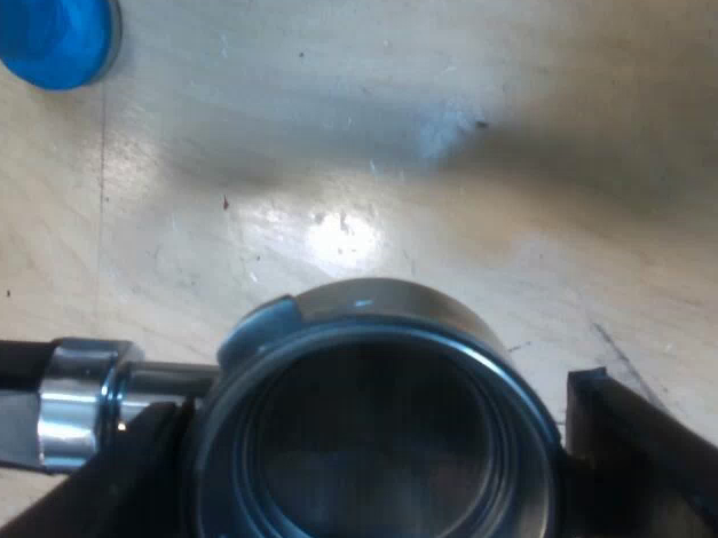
camera-nearest of the spot at pixel (703, 255) and the holder at (373, 428): the holder at (373, 428)
estimated depth of the spot at pixel (149, 232): 29 cm
the table at (448, 165) range from camera: 25 cm
the spot at pixel (21, 123) distance from viewpoint: 29 cm
sensor-to-blue tamper at (47, 33) distance: 25 cm
distance camera to the spot at pixel (577, 148): 24 cm
